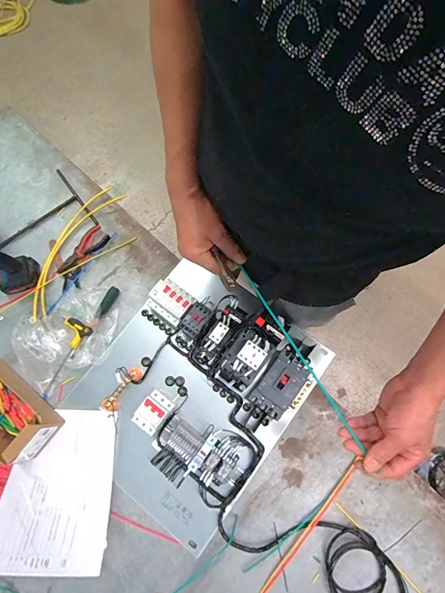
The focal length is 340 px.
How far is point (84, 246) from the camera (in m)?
0.829
